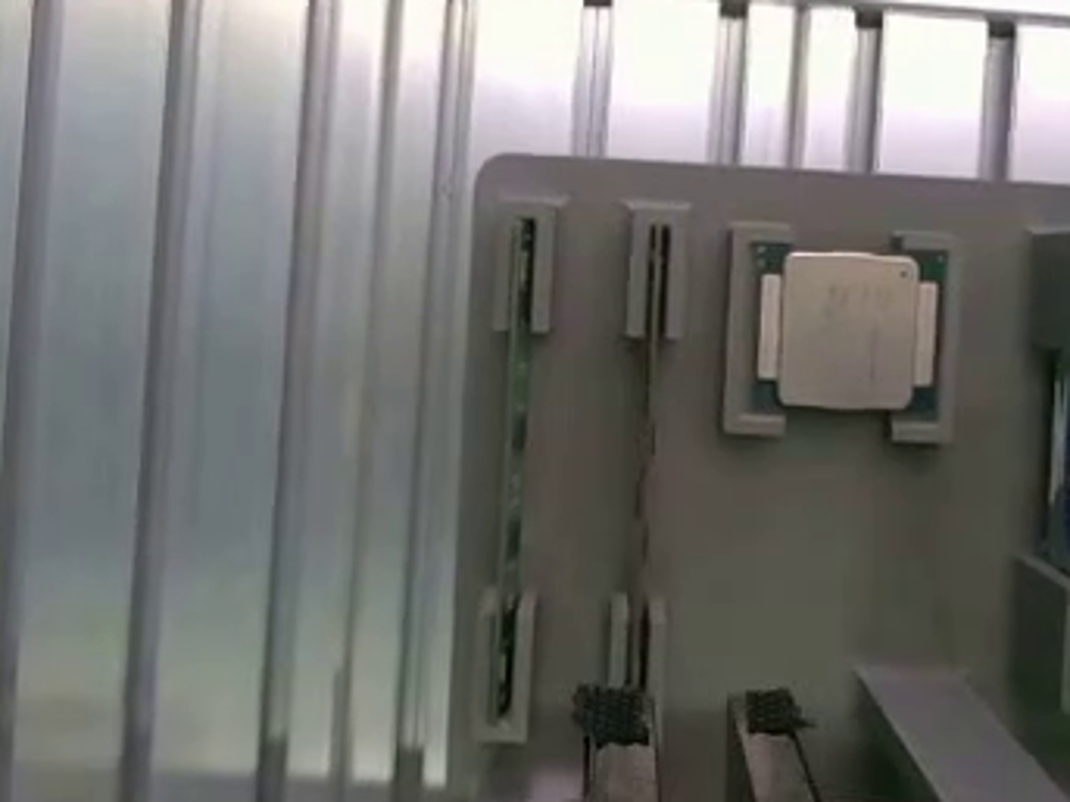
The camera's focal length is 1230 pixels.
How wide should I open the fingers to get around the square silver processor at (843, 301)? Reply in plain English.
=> Probably around 3.9 centimeters.
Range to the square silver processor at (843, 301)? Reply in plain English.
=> Its depth is about 33.9 centimeters.
